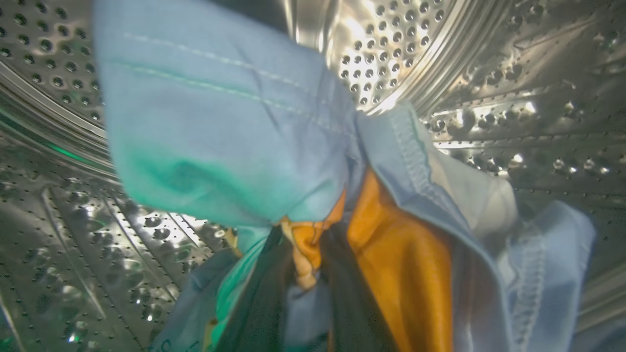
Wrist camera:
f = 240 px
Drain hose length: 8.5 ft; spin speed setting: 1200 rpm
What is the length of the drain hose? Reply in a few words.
8.5 ft

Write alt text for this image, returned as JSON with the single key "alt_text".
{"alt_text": "Close-up of colorful cloth at a dark gripper inside a shiny, perforated metal drum"}

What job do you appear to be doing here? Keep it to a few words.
Handling laundry in a washer or dryer

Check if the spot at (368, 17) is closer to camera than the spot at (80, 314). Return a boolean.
false

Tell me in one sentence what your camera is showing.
Blue, orange, green and whitish fabric is bunched up in front of dark gripper fingers inside a shiny metal drum dotted with holes.

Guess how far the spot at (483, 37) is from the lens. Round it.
~10 inches

